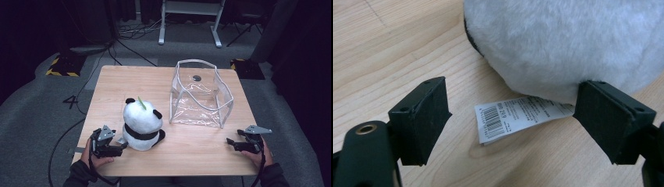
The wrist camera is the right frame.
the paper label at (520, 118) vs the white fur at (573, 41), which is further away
The paper label
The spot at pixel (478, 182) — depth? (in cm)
Approximately 11.5 centimetres
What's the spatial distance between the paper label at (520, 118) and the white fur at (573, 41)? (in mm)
Approximately 66 millimetres
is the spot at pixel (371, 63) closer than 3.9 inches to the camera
No
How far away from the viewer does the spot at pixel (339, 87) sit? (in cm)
Approximately 14.7 centimetres
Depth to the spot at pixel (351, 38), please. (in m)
Approximately 0.174 metres
